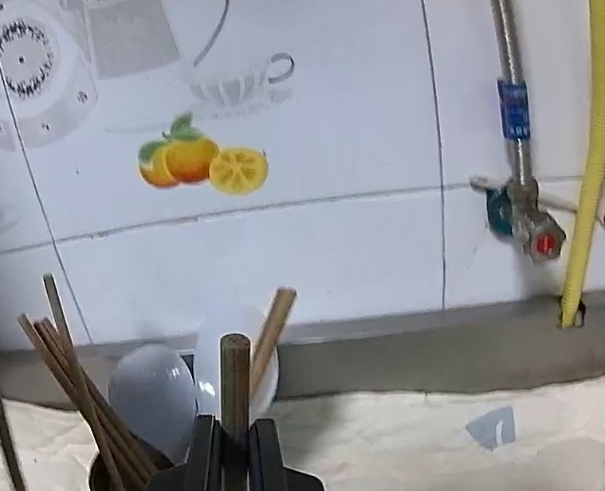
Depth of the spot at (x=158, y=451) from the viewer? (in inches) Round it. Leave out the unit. 13
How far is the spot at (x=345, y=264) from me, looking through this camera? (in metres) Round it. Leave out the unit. 0.40
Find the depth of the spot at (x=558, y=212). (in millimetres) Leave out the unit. 378
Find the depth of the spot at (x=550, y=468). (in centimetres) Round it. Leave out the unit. 35
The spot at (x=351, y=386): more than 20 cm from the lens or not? Yes
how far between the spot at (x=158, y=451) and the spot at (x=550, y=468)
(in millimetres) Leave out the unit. 328
